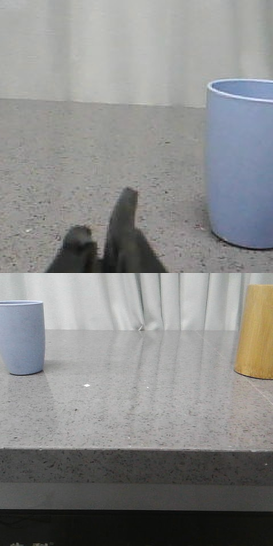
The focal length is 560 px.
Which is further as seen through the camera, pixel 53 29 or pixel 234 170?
pixel 53 29

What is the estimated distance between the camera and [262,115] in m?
0.348

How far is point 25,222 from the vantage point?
40.3 centimetres

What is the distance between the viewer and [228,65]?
79.5 cm

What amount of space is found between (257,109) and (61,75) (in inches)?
18.71

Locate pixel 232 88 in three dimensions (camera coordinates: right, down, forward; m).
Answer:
(0.069, -0.034, 0.411)

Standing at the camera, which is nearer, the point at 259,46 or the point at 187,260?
the point at 187,260

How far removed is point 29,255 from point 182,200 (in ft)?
0.509

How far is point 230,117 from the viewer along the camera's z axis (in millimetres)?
358

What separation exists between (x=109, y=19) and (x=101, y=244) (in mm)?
453

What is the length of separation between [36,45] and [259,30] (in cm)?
30.6

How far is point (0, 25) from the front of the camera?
29.62 inches

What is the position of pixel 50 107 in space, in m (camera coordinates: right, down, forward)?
(-0.116, -0.040, 0.758)

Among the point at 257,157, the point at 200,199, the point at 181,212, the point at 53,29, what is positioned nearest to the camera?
the point at 257,157

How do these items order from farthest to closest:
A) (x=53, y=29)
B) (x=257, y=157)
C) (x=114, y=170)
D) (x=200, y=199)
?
1. (x=53, y=29)
2. (x=114, y=170)
3. (x=200, y=199)
4. (x=257, y=157)

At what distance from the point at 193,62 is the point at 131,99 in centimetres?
10.1

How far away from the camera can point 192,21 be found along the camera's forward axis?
77.1cm

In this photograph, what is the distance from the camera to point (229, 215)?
38.3 cm

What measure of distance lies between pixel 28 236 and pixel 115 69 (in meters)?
0.438

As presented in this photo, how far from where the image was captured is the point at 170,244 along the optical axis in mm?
387

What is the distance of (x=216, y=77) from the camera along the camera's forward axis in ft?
2.626

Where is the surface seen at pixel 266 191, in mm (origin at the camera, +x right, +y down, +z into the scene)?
(84, 35, 366)

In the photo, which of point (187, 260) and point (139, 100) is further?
point (139, 100)
